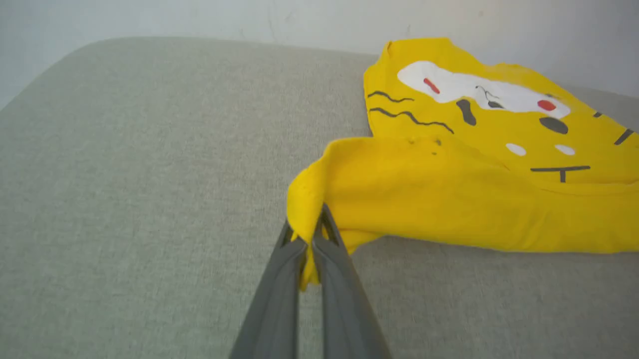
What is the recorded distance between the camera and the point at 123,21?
47.3 cm

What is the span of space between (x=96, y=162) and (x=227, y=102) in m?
0.125

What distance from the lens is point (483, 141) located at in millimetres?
235

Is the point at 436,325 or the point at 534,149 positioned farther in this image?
the point at 534,149

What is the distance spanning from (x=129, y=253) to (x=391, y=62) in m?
0.332

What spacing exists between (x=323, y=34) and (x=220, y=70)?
29.0cm

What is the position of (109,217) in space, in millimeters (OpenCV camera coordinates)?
(-150, 19, 169)

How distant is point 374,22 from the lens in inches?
18.32

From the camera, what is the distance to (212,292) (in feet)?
0.489

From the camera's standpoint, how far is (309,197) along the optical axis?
9.1 centimetres

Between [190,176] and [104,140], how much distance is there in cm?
9.8

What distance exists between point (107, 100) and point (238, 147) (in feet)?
0.545

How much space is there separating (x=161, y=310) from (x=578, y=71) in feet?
2.756

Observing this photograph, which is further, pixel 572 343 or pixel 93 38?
pixel 93 38

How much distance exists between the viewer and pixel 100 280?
0.482 feet

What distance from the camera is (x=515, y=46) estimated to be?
48.3cm

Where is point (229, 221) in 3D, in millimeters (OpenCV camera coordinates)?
(-63, 22, 173)

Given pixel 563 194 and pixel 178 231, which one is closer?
pixel 178 231

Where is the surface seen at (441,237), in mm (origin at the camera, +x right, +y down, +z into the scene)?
(76, 30, 152)

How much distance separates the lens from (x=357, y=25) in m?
0.471

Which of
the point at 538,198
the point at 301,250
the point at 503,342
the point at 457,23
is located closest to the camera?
the point at 301,250

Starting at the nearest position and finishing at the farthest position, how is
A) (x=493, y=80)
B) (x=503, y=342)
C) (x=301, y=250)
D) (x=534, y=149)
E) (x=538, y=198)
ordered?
(x=301, y=250) → (x=503, y=342) → (x=538, y=198) → (x=534, y=149) → (x=493, y=80)

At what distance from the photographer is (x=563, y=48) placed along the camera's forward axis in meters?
0.478
